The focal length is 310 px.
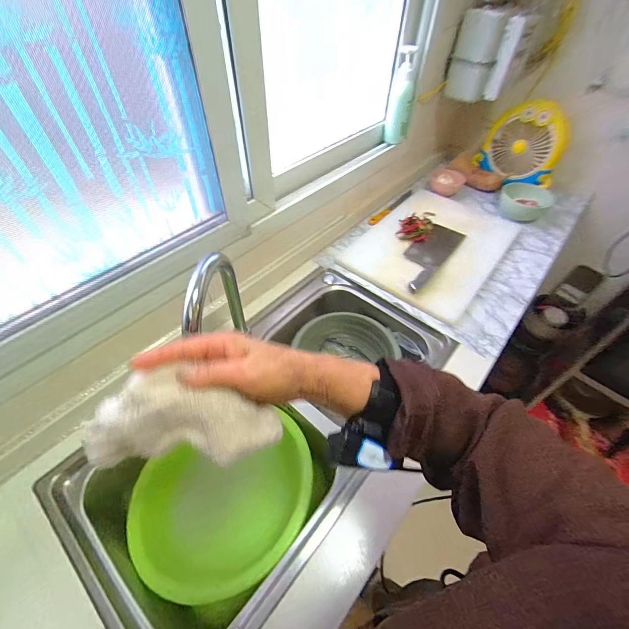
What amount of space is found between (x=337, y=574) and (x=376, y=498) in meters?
0.130

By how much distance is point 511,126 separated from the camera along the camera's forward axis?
3.225ft

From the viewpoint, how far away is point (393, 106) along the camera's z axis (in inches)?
35.26

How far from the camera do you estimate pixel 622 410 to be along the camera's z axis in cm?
115.4

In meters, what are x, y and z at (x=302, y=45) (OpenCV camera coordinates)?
(-0.031, -0.686, 0.802)

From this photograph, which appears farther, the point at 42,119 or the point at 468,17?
the point at 468,17

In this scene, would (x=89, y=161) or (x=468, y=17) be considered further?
(x=468, y=17)

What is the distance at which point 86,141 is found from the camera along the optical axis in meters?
0.400

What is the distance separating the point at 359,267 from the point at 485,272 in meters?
0.335

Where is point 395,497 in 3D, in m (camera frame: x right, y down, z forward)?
(0.136, 0.305, 0.526)

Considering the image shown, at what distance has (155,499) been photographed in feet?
1.858

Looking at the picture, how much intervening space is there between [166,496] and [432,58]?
128.7 centimetres

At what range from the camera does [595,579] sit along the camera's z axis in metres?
0.145

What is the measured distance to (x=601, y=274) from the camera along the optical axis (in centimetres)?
111.7

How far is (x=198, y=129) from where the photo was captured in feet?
1.628

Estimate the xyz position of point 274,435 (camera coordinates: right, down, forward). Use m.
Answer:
(-0.035, 0.108, 0.281)

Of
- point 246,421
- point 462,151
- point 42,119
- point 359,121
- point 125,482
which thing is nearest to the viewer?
point 246,421

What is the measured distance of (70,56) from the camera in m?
0.352

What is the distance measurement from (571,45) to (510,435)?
1214 mm

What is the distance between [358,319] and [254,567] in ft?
1.809

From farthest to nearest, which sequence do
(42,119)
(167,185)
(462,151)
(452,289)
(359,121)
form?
(462,151) → (359,121) → (452,289) → (167,185) → (42,119)

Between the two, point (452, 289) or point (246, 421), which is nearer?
point (246, 421)

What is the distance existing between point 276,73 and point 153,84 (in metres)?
0.521
